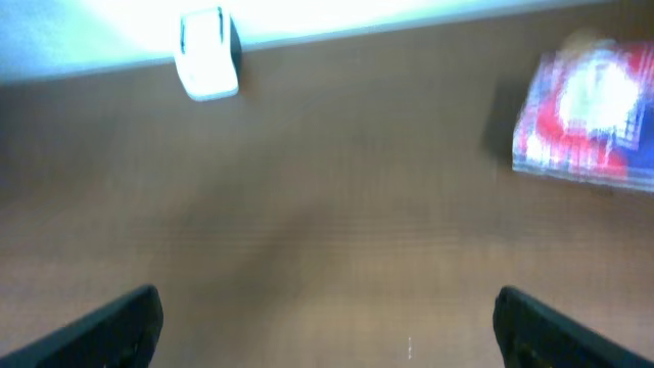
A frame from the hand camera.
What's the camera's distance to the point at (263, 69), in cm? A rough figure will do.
57 cm
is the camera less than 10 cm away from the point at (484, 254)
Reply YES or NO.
NO
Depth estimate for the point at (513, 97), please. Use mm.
430 mm
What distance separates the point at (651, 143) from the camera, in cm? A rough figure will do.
27 cm
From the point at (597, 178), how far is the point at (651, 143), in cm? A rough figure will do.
7 cm
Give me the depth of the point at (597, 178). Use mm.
339 mm
